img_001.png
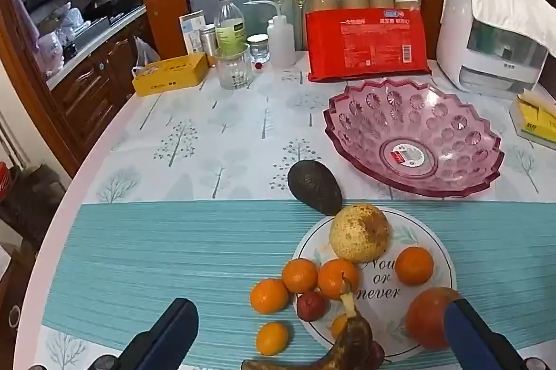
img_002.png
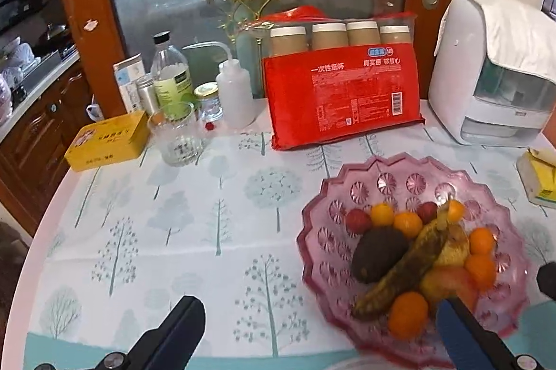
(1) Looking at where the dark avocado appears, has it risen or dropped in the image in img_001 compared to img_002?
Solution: risen
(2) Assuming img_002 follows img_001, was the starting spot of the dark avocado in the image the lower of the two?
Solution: no
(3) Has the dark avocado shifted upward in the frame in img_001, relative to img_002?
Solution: yes
